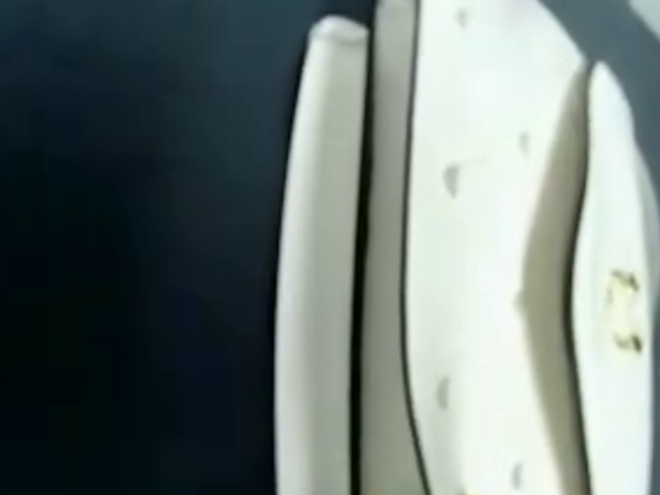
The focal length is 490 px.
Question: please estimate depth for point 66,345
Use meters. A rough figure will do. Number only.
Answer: 0.11

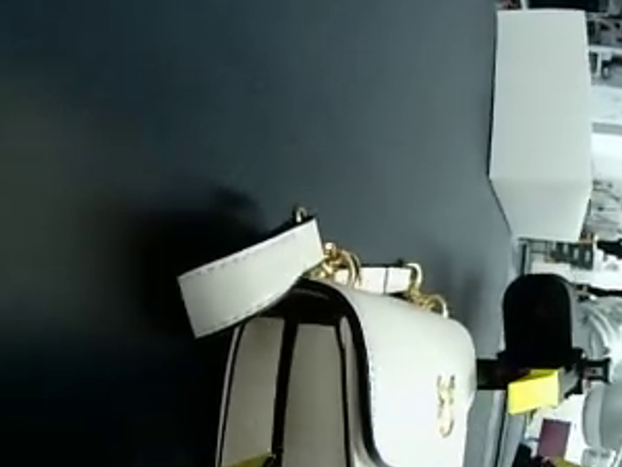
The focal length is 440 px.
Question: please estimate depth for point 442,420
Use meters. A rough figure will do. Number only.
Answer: 0.20

